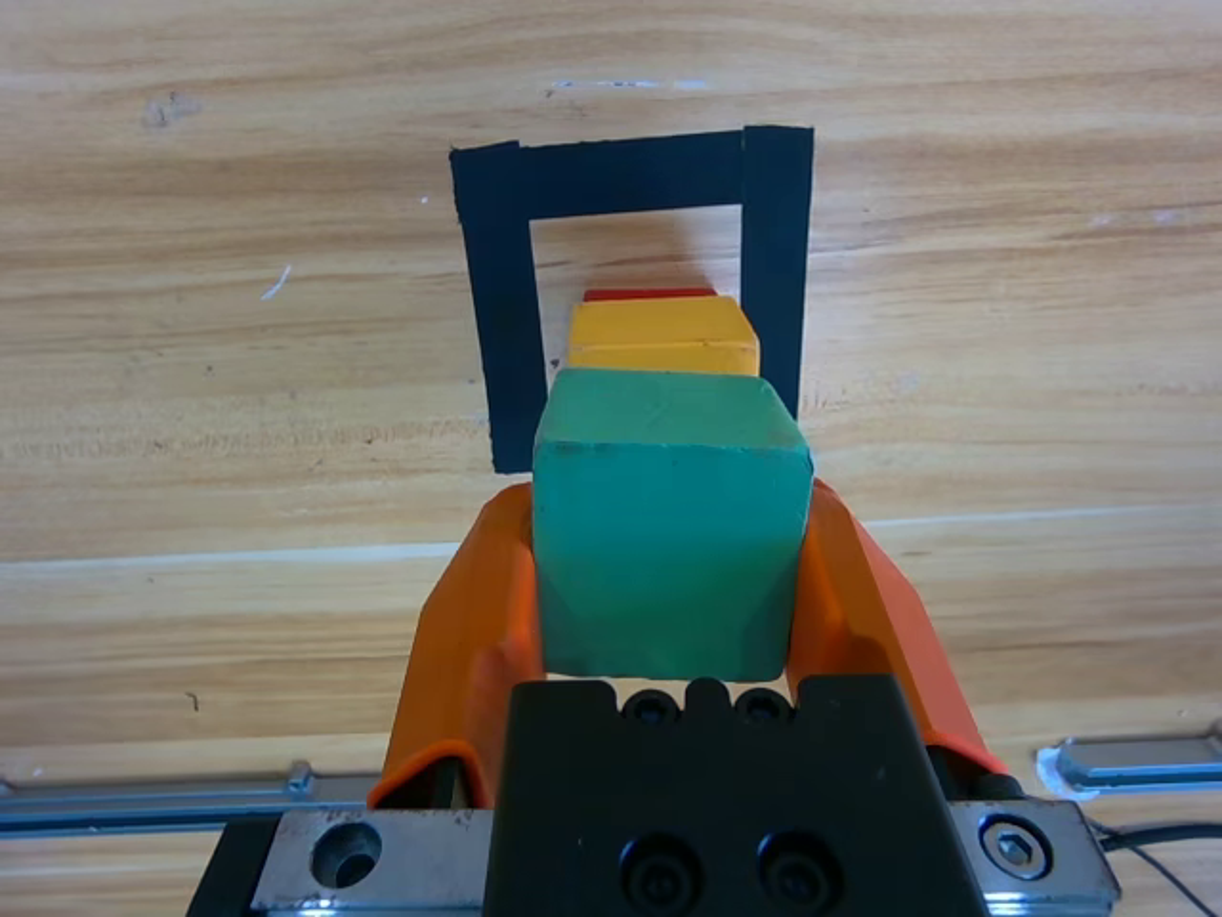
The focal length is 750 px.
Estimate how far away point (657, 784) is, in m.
0.068
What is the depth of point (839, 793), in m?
0.066
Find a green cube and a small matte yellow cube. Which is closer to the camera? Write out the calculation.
Green cube: pixel (673, 476), depth ~ 11.0 cm
Small matte yellow cube: pixel (680, 333), depth ~ 16.2 cm
Depths: 11.0 < 16.2
Closer to the camera: green cube
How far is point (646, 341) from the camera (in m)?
0.157
